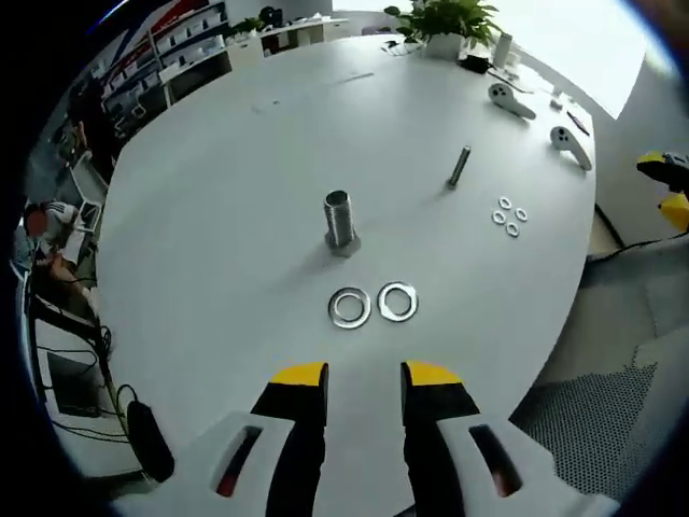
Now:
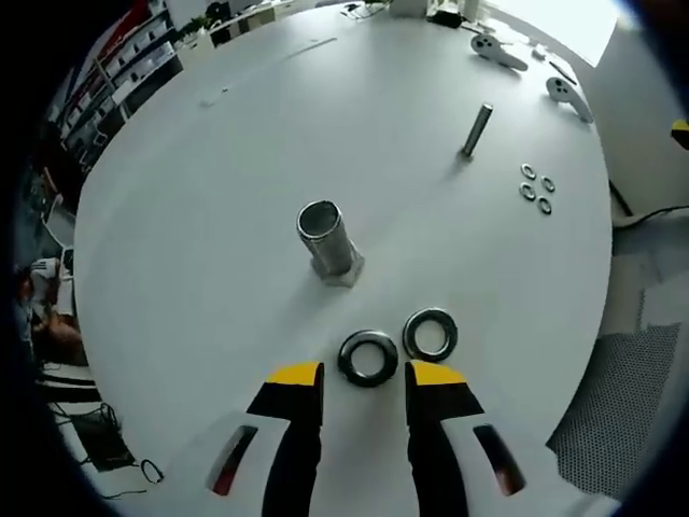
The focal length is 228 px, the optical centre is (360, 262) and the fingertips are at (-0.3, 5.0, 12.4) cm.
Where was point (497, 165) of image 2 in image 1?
[478, 195]
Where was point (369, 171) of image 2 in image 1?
[376, 185]
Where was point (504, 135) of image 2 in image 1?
[492, 172]
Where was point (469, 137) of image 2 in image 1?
[455, 170]
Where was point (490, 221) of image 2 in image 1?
[460, 234]
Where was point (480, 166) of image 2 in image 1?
[462, 194]
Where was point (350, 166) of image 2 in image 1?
[362, 179]
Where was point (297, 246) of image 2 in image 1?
[312, 225]
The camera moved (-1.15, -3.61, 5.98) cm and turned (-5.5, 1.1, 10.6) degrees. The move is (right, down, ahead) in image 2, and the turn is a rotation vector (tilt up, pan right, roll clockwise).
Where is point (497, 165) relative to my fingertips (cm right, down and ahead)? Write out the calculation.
Same point in image 1: (478, 195)
Lens distortion: too large to triangulate
Estimated depth: about 17.0 cm
Right of the camera: about 12.7 cm
Down from the camera: about -9.0 cm
From the fingertips = (right, down, depth) - fingertips = (12.7, -9.0, 17.0) - (-0.3, 5.0, 12.4) = (13.0, -14.0, 4.6) cm
Between the fingers? no
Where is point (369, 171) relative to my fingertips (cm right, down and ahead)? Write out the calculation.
Same point in image 1: (376, 185)
Lens distortion: too large to triangulate
Estimated depth: about 16.7 cm
Right of the camera: about 0.7 cm
Down from the camera: about -7.0 cm
From the fingertips = (right, down, depth) - fingertips = (0.7, -7.0, 16.7) - (-0.3, 5.0, 12.4) = (1.0, -12.0, 4.3) cm
Between the fingers? no
